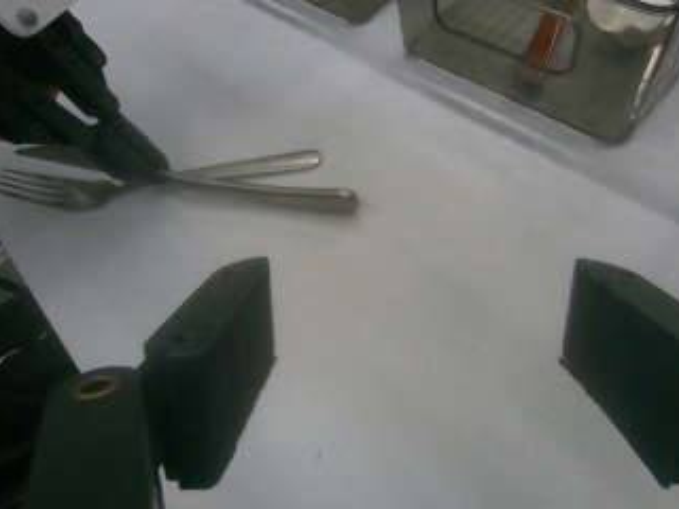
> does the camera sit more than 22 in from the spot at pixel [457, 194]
no
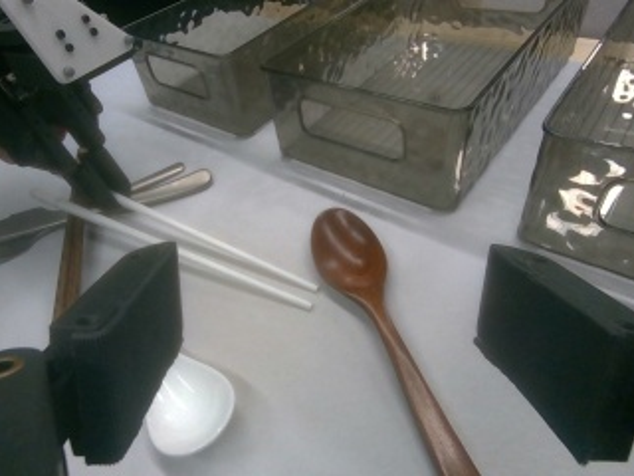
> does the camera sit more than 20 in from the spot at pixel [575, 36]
no
